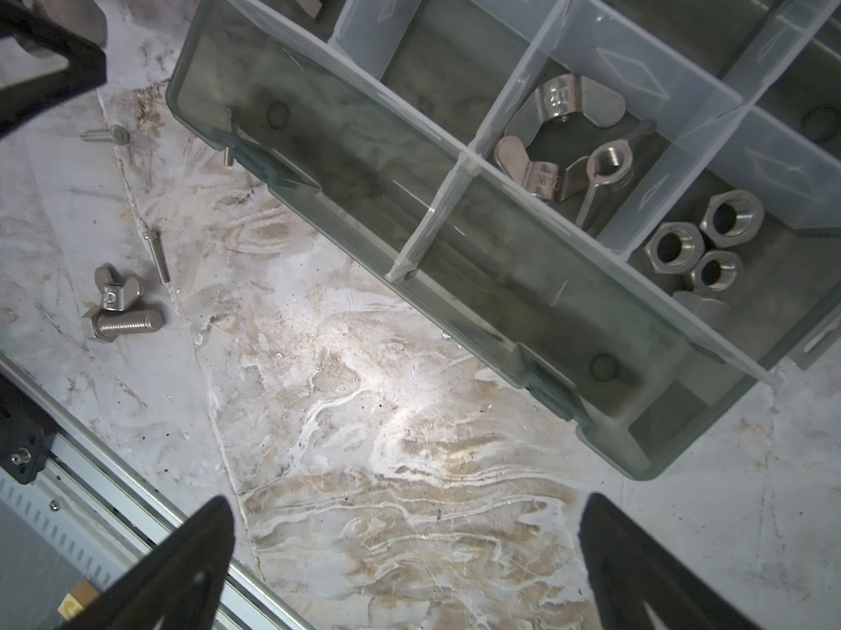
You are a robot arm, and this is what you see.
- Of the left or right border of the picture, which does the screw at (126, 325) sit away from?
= right
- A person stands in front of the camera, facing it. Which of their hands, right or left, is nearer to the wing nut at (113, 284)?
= right
